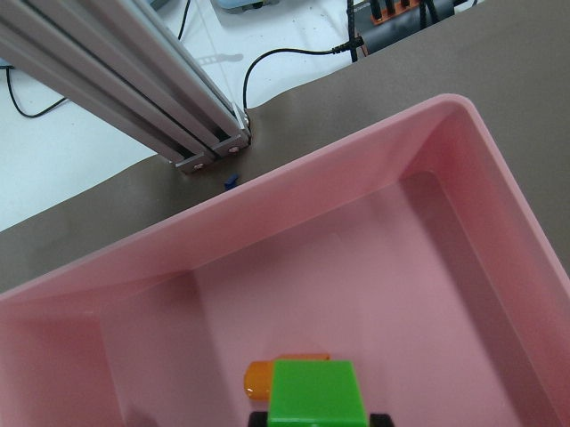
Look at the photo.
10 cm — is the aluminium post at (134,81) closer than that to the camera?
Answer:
no
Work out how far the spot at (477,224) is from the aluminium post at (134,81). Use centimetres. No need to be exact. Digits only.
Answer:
23
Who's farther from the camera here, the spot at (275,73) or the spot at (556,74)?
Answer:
spot at (275,73)
